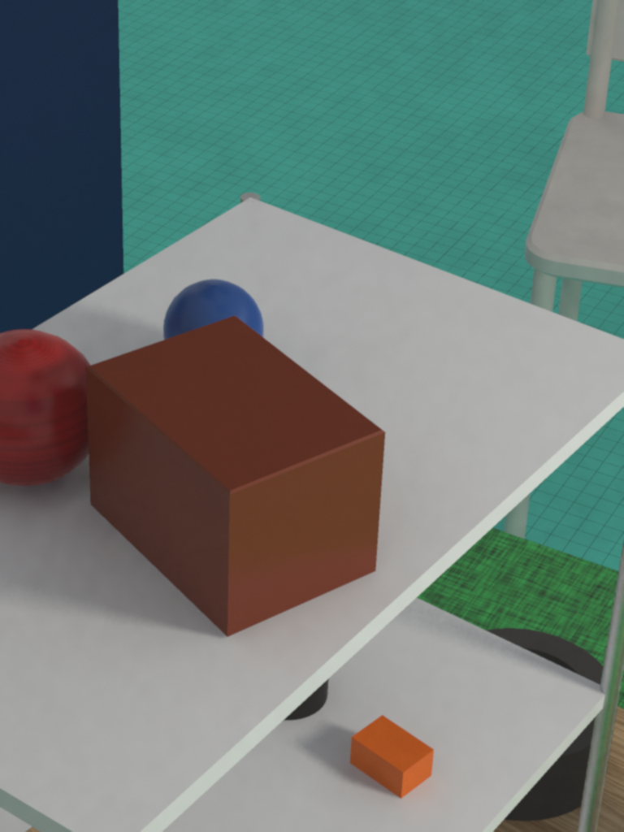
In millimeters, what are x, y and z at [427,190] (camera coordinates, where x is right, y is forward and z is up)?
(201, 3433, 392)

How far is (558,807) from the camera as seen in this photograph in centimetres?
111.2

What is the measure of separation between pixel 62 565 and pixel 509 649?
0.316m

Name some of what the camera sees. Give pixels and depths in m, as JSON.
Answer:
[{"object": "box", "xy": [234, 471], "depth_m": 0.633}, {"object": "block", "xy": [392, 756], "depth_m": 0.854}]

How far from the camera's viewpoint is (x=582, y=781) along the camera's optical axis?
3.644 ft

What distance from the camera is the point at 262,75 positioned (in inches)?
149.47

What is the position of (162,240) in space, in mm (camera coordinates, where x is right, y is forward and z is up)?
(-247, 3253, 289)

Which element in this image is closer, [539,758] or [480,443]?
[480,443]

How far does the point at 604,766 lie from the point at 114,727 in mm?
385

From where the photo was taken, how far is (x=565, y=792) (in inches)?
43.58

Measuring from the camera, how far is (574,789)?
43.69 inches

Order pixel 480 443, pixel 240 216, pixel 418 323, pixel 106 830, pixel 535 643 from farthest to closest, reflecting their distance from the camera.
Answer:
pixel 535 643
pixel 240 216
pixel 418 323
pixel 480 443
pixel 106 830

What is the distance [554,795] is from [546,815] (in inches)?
0.61

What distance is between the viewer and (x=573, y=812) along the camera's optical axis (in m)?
1.119

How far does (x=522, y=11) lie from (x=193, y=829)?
11.333 ft

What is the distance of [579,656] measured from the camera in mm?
1157

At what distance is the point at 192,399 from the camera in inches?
26.21
